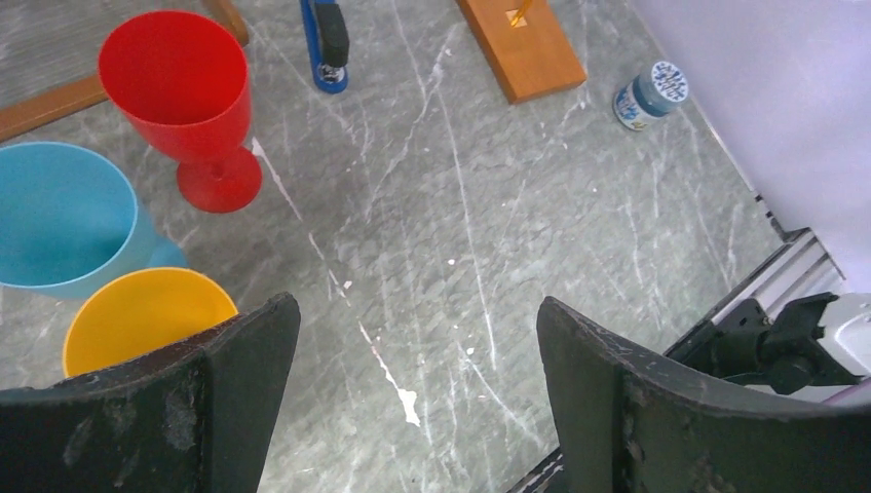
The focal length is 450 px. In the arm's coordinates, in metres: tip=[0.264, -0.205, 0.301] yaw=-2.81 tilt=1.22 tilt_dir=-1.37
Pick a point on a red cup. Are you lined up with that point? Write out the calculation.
Red cup: pixel (174, 64)
Spot straight below the gripper: (328, 358)
Offset right in the picture ≈ -0.136 m
Offset up in the picture ≈ 0.190 m
Picture right, in the arm's axes = (cos(yaw), sin(yaw)) = (cos(-2.81), sin(-2.81)) = (-0.946, -0.326)
Picture up, in the arm's axes = (-sin(yaw), cos(yaw)) = (0.326, -0.946)
Move = offset right × picture right + offset up × picture up = -0.136 × (-0.946, -0.326) + 0.190 × (0.326, -0.946) = (0.191, -0.135) m
Target = tip + move = (0.264, -0.205) + (0.191, -0.135) = (0.455, -0.340) m
Distance to move = √(0.191² + (-0.135)²) = 0.234 m
Lined up (within 0.02 m)? 0.234 ≥ 0.02, so no
